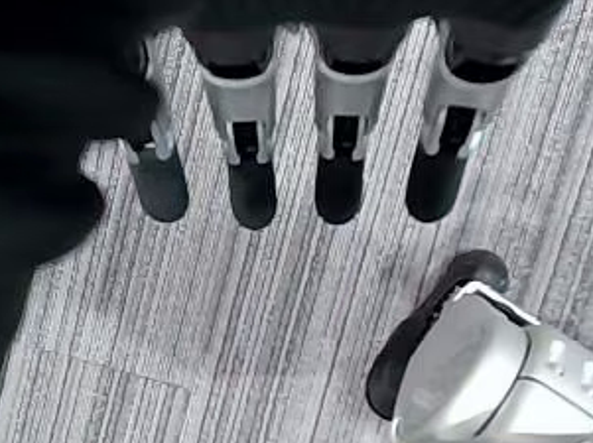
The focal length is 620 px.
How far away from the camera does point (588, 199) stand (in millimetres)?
577

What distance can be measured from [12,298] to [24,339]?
55.6 centimetres

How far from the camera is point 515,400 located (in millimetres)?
296

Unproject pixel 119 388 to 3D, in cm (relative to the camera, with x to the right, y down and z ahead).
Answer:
(-16.5, 15.5, 55.4)

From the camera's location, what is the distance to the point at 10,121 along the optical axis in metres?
0.05

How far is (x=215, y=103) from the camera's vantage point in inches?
5.85

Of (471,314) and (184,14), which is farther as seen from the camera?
(471,314)

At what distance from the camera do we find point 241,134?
0.530 feet

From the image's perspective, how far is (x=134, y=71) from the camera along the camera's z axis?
0.193ft

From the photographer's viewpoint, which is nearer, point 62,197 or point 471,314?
point 62,197

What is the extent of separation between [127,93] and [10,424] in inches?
23.18

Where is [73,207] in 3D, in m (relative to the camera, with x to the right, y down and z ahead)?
(-0.020, -0.001, 0.057)

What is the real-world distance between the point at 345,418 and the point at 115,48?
0.54 m

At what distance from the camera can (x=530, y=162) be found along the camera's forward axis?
1.901 feet

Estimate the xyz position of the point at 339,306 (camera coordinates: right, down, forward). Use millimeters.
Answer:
(40, 78, 565)

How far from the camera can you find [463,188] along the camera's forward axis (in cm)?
57.7

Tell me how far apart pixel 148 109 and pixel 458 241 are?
53.6 cm

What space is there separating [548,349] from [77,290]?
411 millimetres

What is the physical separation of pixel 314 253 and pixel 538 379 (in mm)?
292

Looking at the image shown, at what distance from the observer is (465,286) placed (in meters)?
0.52
